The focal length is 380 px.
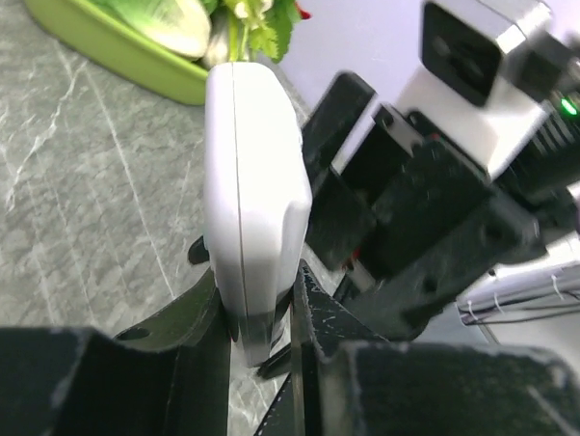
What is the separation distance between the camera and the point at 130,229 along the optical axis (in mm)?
370

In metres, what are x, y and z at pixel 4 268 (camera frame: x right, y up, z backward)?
(-0.221, -0.039, -0.283)

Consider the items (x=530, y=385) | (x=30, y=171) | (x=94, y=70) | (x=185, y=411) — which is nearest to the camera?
(x=530, y=385)

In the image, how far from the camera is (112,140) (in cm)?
39.7

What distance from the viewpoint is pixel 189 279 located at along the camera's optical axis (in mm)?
392

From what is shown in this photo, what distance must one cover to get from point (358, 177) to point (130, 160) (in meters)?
0.285

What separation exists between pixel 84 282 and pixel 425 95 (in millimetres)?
301

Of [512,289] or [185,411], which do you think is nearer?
[185,411]

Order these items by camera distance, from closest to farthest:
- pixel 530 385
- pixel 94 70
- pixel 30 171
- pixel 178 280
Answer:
pixel 530 385
pixel 30 171
pixel 178 280
pixel 94 70

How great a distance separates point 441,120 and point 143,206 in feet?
1.016

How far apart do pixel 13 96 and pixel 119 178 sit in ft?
0.383

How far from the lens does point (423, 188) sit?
17.8 cm

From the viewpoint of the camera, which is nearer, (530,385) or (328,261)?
(530,385)

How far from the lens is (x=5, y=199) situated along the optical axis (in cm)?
30.3

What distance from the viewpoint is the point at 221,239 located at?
0.075m

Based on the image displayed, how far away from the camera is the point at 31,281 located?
29.2 cm

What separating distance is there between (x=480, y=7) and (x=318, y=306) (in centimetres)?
12.4

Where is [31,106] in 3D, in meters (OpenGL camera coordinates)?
(-0.246, 0.106, -0.351)

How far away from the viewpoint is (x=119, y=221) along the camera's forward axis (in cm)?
36.5

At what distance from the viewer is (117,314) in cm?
32.6

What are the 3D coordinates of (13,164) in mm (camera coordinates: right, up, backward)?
(-239, 46, -319)

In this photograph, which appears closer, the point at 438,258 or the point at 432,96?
the point at 438,258
